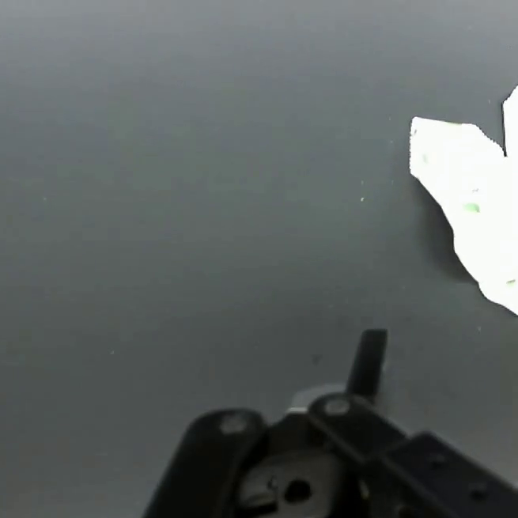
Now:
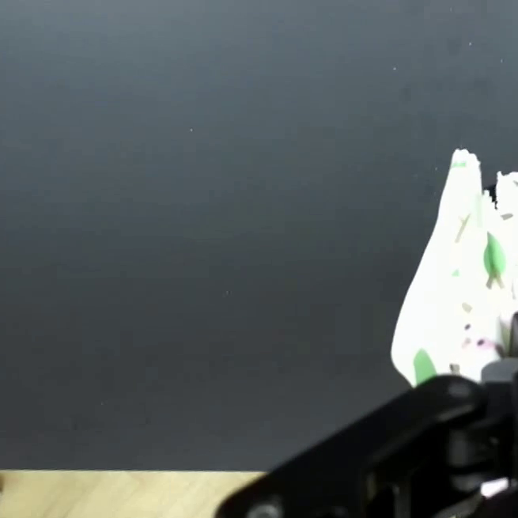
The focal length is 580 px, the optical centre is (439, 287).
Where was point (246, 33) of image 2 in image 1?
[185, 265]
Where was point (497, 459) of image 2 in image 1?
on the gripper
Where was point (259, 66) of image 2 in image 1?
[197, 295]
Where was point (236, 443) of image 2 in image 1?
out of view
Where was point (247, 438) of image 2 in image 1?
out of view
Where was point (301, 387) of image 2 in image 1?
out of view
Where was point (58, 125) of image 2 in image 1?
out of view
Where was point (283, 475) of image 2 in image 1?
on the gripper
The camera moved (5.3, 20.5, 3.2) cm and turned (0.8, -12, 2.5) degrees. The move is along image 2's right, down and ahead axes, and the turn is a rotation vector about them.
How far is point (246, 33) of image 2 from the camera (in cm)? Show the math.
In image 1: (185, 265)
Lens distortion: small
With the camera's turn undone = (185, 265) rotated by (-0.8, 12, -2.5) degrees = (319, 282)
Disparity in y = 282 - 33 = 249 px
Pixels from centre = 282 - 287 = -5 px
Depth = (focal length * move down - pixels from centre * move ahead) / disparity = (580 * 20.5 - (-5) * 3.2) / 249 = (11890 - (-16)) / 249 = 11906 / 249 = 47.8 cm
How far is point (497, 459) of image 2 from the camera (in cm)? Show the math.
In image 1: it moves with the camera, so can't triangulate
Estimated depth ~ 12.5 cm
